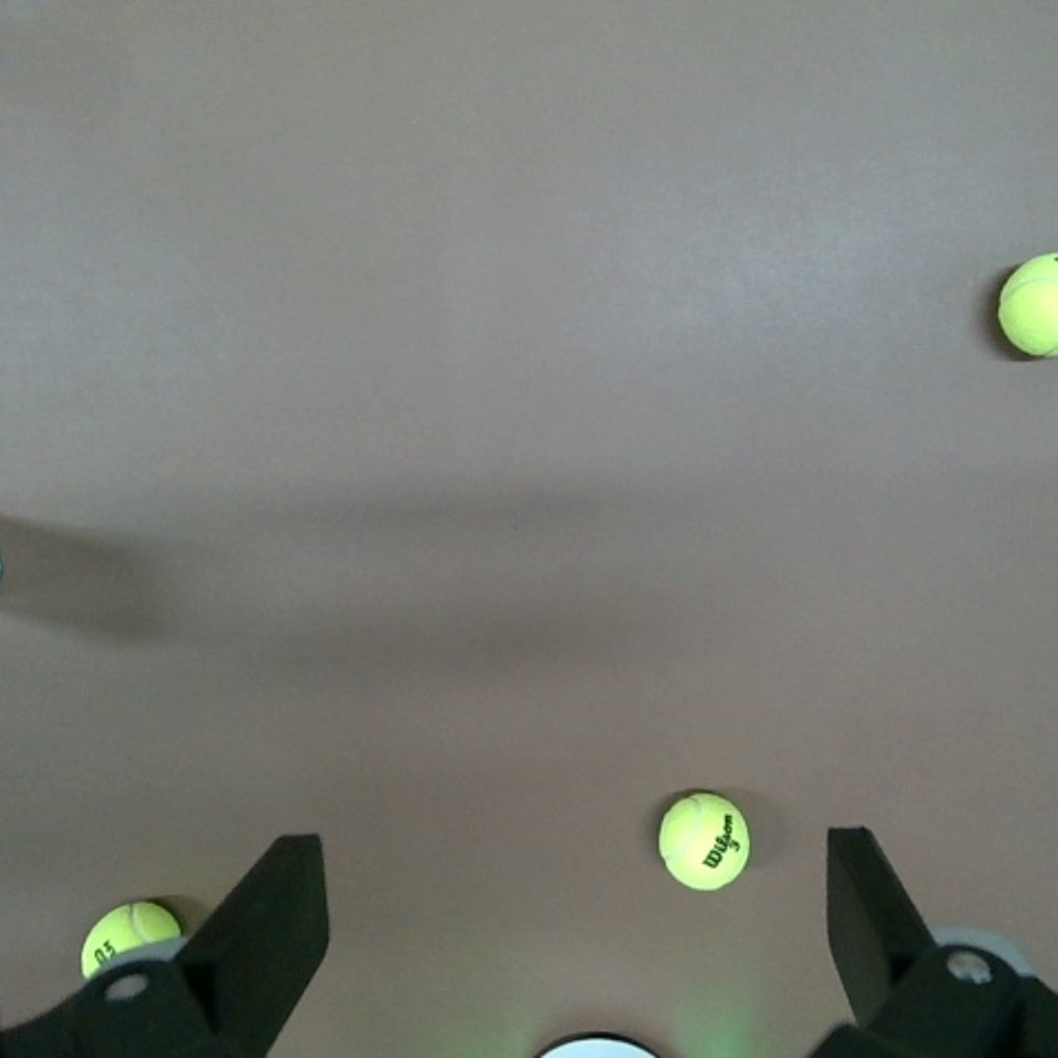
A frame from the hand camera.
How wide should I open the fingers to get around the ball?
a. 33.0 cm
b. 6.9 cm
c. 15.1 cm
b
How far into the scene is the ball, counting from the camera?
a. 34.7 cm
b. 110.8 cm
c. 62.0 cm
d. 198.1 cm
c
